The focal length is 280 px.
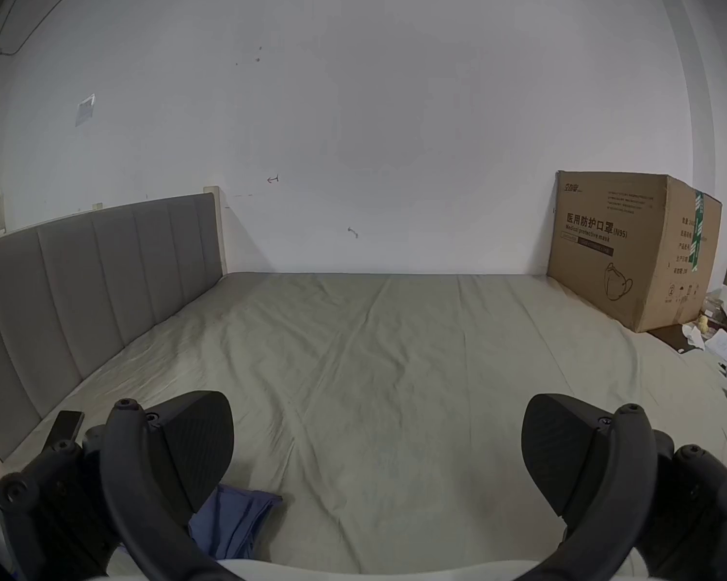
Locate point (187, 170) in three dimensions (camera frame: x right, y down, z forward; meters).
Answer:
(-0.812, -0.523, 1.016)

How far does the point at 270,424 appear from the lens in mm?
401

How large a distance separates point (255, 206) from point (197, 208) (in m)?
0.258

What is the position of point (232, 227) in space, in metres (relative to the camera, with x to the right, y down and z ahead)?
(-0.585, -0.265, 1.113)

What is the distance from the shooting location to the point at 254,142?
38.51 inches

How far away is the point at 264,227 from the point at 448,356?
91.0 cm

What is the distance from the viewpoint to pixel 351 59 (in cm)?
83.9

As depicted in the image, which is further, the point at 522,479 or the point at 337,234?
the point at 337,234

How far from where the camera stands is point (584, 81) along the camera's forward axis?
2.466ft

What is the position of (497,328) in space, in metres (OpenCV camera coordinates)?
(0.361, 0.108, 0.685)

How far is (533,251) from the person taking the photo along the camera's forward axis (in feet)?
3.665

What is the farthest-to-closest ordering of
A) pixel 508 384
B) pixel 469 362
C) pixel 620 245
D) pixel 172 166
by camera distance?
pixel 172 166
pixel 620 245
pixel 469 362
pixel 508 384

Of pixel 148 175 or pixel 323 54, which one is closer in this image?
pixel 323 54

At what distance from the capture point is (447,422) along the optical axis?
405mm

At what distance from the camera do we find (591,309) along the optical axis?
0.752m

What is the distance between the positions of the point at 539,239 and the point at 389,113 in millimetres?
875

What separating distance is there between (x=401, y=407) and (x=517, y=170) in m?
1.074

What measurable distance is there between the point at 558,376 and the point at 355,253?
2.873 feet

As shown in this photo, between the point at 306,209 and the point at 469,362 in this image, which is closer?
the point at 469,362

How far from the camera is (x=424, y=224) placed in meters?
1.093

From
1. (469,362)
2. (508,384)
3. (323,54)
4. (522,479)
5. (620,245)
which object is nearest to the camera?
(522,479)

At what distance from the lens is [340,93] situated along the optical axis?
35.42 inches

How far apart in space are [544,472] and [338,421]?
39.7 cm
